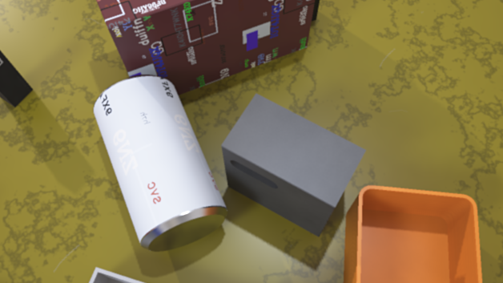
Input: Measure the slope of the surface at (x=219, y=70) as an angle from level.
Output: 90 degrees
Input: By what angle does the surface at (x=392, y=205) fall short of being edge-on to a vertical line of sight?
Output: 0 degrees
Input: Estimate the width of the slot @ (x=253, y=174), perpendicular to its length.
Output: 1.3 cm
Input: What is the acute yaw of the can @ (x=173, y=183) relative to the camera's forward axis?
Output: 22 degrees
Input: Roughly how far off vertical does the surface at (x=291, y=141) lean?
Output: 90 degrees
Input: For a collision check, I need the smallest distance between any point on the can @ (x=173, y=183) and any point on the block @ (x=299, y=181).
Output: 1.0 cm
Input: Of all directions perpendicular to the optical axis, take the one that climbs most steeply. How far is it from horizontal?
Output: 25 degrees
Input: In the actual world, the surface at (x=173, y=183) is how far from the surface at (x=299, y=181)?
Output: 8.6 cm
